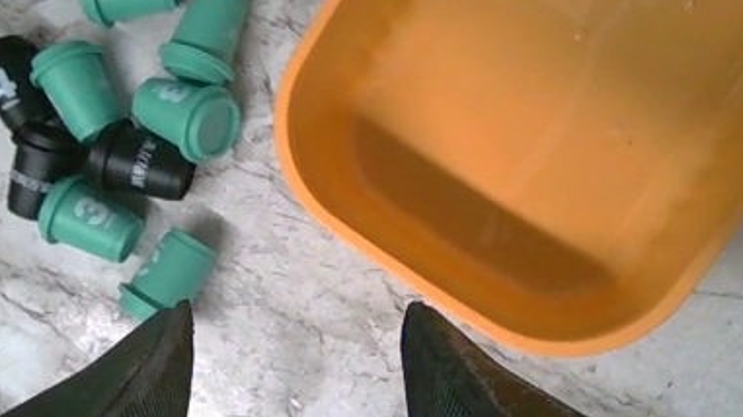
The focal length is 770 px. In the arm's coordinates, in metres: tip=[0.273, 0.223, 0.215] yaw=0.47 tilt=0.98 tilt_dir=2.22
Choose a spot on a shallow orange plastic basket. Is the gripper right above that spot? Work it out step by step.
Shallow orange plastic basket: pixel (545, 96)
Going straight down, the gripper lands at: (419, 312)
Gap right in the picture: about 0.056 m
Gap up in the picture: about 0.092 m
Picture right, in the arm's axes = (cos(yaw), sin(yaw)) = (cos(0.47), sin(0.47)) = (0.892, 0.453)
Picture up, in the arm's axes = (-sin(yaw), cos(yaw)) = (-0.453, 0.892)
Move = gap right * picture right + gap up * picture up = 0.056 * (0.892, 0.453) + 0.092 * (-0.453, 0.892) = (0.008, 0.107) m
Goal = tip + move = (0.273, 0.223) + (0.008, 0.107) = (0.281, 0.330) m
Distance to move = sqrt(0.008^2 + 0.107^2) = 0.107 m
Lined up (within 0.02 m)? 0.107 >= 0.02, so no
